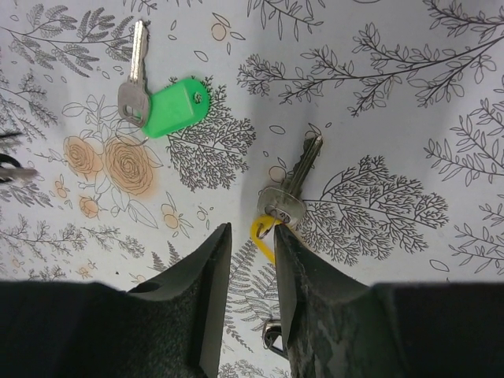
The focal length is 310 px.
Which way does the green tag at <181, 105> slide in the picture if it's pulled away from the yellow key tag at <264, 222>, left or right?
left

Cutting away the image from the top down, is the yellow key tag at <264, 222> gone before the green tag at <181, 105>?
no

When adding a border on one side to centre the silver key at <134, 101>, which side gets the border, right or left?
left

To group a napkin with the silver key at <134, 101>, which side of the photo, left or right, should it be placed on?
left

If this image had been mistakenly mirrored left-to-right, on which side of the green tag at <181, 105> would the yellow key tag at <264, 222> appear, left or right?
left

